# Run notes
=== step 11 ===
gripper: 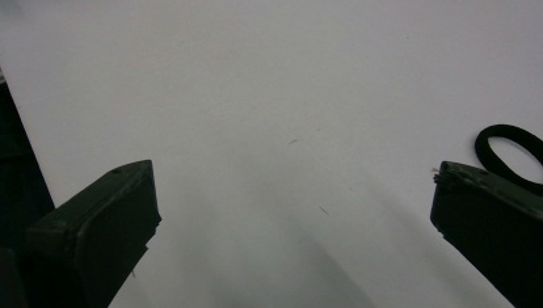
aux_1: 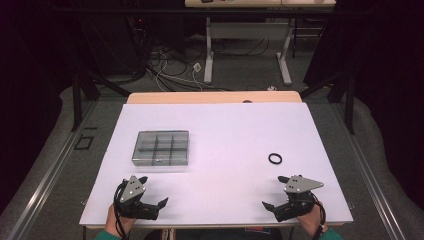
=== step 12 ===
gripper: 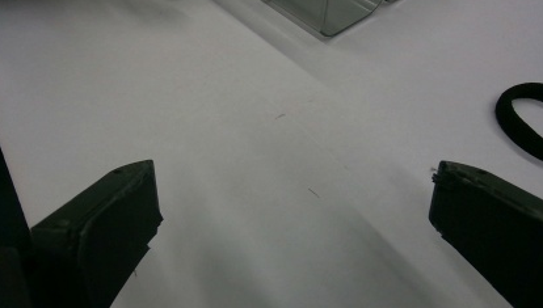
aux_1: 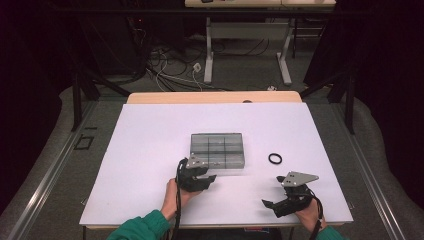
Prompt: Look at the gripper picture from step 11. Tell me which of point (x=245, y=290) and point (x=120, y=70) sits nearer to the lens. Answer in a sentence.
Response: When point (x=245, y=290) and point (x=120, y=70) are compared by distance to the camera, the closer is point (x=245, y=290).

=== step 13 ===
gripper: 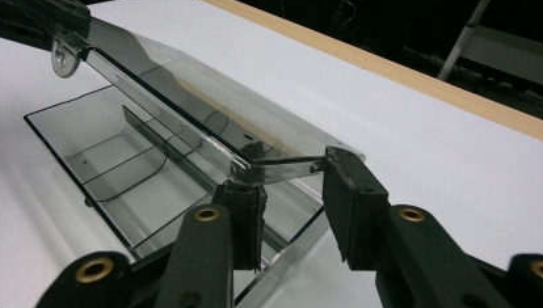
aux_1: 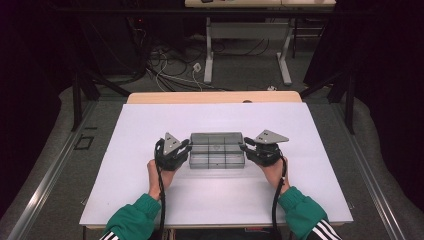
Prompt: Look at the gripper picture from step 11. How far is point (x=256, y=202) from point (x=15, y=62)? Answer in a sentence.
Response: The segment joining point (x=256, y=202) and point (x=15, y=62) has a length of 20.3 centimeters.

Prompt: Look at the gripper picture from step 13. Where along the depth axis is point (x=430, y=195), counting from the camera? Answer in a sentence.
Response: From where the picture was taken, point (x=430, y=195) is about 21.8 centimeters away.

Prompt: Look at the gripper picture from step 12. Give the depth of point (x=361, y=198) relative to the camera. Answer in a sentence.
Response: Point (x=361, y=198) appears at a camera distance of 12.5 centimeters.

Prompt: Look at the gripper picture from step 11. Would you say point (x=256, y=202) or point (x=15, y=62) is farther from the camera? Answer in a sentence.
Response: Depth comparison of point (x=256, y=202) and point (x=15, y=62): the farther is point (x=15, y=62).

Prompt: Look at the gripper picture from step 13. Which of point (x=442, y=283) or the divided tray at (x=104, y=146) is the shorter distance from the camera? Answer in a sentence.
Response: Of point (x=442, y=283) and the divided tray at (x=104, y=146), the shallower in depth is point (x=442, y=283).

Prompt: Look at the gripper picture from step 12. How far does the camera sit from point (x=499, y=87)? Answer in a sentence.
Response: From the lens, point (x=499, y=87) is about 15.6 centimeters away.

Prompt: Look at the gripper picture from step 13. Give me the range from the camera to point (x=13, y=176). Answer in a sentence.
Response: Point (x=13, y=176) lies at roughly 20.3 centimeters from the camera.

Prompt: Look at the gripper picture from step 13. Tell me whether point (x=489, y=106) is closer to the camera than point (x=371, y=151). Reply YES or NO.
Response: NO.

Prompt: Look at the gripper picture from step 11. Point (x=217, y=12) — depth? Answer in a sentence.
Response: Seen from the camera, point (x=217, y=12) lies at a depth of 25.1 centimeters.

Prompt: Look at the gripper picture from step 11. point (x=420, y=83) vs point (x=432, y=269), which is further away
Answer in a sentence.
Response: Between point (x=420, y=83) and point (x=432, y=269), the more distant from the lens is point (x=420, y=83).

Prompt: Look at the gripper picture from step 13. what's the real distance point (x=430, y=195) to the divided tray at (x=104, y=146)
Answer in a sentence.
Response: The 3D distance between point (x=430, y=195) and the divided tray at (x=104, y=146) comes to 26.0 centimeters.

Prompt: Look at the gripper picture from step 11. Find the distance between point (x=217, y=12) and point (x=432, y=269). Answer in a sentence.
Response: distance from point (x=217, y=12) to point (x=432, y=269) is roughly 24.8 centimeters

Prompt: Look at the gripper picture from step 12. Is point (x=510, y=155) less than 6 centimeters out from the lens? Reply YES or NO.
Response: NO.

